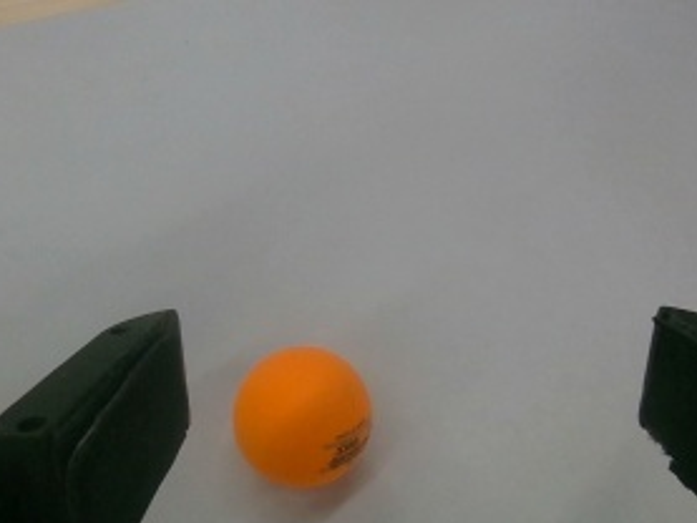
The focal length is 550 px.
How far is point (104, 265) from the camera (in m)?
0.202
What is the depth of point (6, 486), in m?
0.062
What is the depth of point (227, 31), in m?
0.294
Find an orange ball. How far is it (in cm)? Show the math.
Pixel: (303, 406)
Endpoints: (303, 348), (303, 486)
Size in the image = 486 − 348 = 138 px
Real size ≈ 3.8 cm
Depth = focal length × real size ÷ size in the image = 550 × 3.8 ÷ 138 = 15.1 cm
